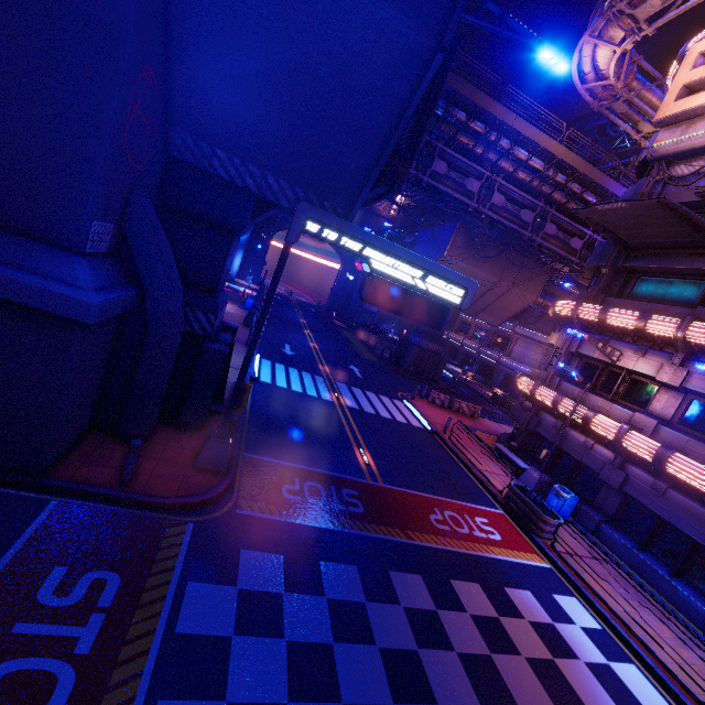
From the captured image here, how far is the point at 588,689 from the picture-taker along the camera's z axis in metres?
7.65

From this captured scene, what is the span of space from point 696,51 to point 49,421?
27.1 m

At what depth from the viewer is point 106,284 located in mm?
7137

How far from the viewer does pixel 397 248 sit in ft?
29.8

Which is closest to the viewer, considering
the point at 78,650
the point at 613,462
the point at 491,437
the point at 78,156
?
the point at 78,650

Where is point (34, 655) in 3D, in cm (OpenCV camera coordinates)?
(-424, 405, 471)

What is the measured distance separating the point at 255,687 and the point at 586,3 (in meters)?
87.8

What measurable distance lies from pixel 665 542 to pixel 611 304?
34.1ft

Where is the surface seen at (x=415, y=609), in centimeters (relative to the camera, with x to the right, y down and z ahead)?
(141, 574, 787)

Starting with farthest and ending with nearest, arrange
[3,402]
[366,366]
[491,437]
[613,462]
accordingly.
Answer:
[366,366]
[491,437]
[613,462]
[3,402]

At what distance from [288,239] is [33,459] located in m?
6.97

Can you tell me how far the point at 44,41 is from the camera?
5.72 metres

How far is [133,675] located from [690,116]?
25.4 m

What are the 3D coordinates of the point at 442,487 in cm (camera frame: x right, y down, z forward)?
(360, 542, 1415)

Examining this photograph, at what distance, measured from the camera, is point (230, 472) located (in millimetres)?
9617

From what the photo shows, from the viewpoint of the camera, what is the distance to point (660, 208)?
42.6 ft

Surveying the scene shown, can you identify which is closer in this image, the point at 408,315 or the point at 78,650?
the point at 78,650

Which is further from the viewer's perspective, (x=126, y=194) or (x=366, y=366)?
(x=366, y=366)

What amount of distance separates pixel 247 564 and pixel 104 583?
2.48 meters

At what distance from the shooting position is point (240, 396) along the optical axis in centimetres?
934

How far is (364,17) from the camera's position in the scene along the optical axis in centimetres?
648

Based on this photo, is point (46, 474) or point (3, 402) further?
point (46, 474)

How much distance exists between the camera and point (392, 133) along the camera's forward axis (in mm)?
8109
